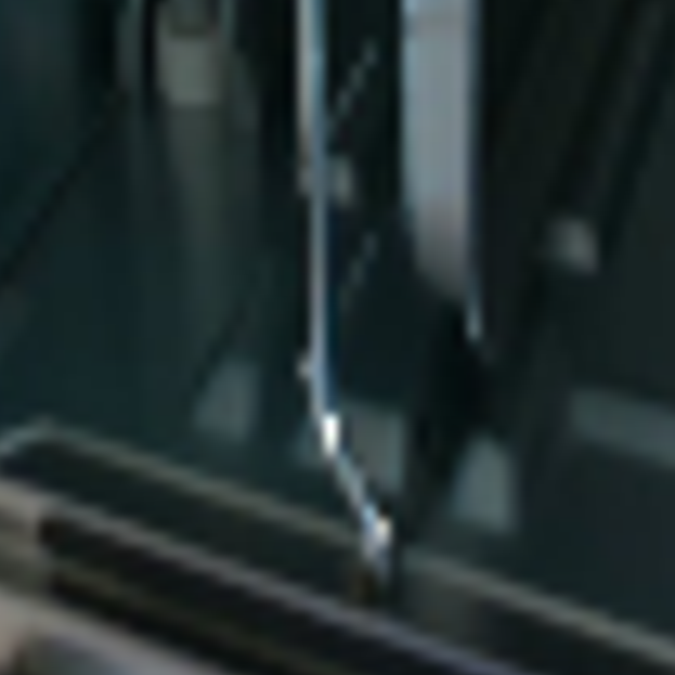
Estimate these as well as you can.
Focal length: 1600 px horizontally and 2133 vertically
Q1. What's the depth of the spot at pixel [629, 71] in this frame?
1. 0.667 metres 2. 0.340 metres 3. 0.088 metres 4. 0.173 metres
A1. 2. 0.340 metres

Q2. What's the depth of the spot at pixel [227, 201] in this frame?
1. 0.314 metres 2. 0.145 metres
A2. 1. 0.314 metres

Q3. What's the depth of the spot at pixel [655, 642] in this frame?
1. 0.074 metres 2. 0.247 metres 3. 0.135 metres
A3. 2. 0.247 metres

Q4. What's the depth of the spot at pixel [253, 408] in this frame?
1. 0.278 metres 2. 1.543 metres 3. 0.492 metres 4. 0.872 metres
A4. 1. 0.278 metres

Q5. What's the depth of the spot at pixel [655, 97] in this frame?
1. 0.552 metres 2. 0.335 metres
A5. 2. 0.335 metres

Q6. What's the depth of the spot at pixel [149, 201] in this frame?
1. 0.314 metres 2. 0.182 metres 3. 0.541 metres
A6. 1. 0.314 metres

